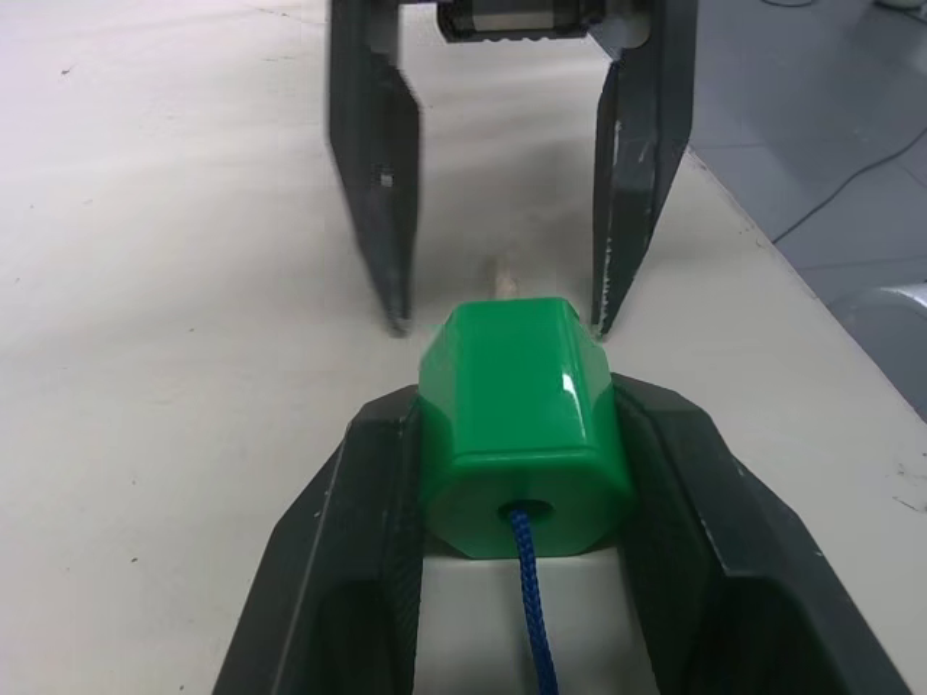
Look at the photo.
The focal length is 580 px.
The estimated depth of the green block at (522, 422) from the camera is 7 cm.
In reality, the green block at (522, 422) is 3 cm wide.
